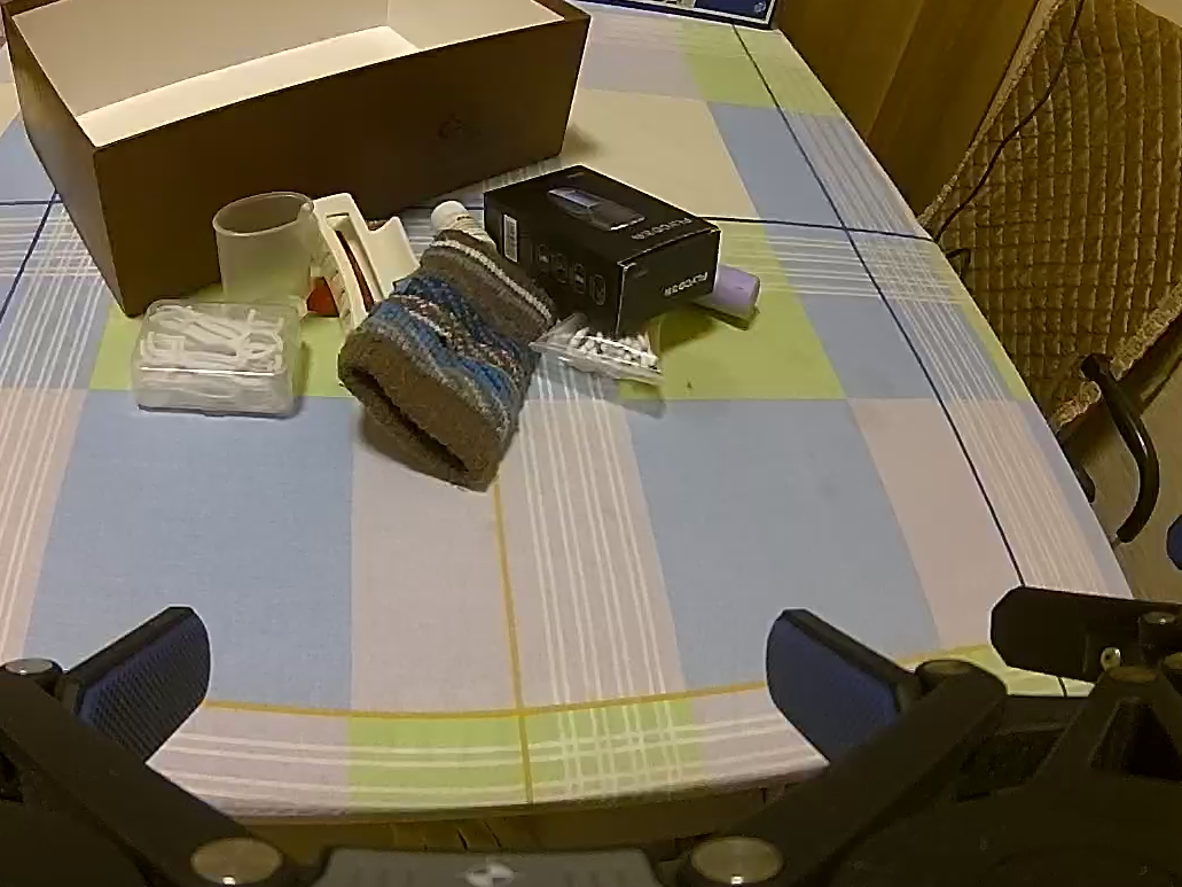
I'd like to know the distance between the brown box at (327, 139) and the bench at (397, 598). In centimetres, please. 26.4 cm
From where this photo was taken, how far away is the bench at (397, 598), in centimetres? 37.4 cm
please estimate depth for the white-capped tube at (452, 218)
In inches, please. 20.6 in
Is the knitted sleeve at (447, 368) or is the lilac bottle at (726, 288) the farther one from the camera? The lilac bottle
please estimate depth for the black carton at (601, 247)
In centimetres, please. 45.0 cm
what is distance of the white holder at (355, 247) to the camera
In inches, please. 18.8 in
